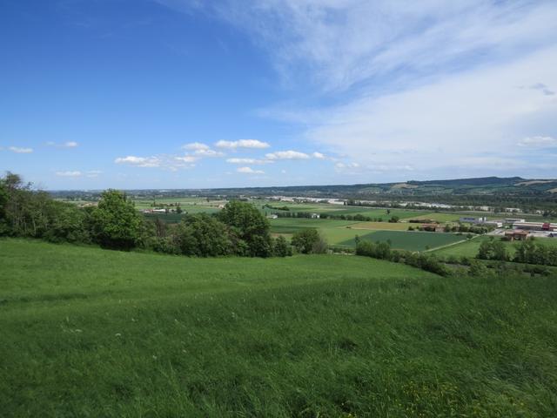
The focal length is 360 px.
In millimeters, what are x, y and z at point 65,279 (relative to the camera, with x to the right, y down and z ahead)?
(-13080, 4360, 21891)

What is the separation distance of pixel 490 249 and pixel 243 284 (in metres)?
57.8

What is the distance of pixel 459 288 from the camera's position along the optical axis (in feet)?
36.2

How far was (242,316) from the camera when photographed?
32.9 ft

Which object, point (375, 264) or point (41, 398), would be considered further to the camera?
point (375, 264)

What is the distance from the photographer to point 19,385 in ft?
21.3

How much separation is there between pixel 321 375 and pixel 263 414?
3.71 feet

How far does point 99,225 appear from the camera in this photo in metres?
44.6

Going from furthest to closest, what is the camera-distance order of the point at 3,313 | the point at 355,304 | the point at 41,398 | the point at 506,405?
1. the point at 3,313
2. the point at 355,304
3. the point at 41,398
4. the point at 506,405

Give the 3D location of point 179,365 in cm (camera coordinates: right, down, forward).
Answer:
(-189, 298, 680)

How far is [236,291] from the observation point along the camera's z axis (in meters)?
16.8

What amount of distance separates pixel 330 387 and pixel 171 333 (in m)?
5.40

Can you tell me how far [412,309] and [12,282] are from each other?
857 inches

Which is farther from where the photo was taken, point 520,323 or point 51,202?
point 51,202

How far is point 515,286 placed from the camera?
10641 mm

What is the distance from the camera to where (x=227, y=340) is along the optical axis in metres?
7.88

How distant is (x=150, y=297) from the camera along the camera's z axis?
17109 mm

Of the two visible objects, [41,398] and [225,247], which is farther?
[225,247]

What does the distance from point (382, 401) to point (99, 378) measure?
5.01 m

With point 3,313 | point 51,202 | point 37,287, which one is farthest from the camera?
point 51,202

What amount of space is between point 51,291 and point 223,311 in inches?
503

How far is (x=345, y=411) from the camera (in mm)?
4445

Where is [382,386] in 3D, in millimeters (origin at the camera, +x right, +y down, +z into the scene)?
(1363, 2322, 4668)
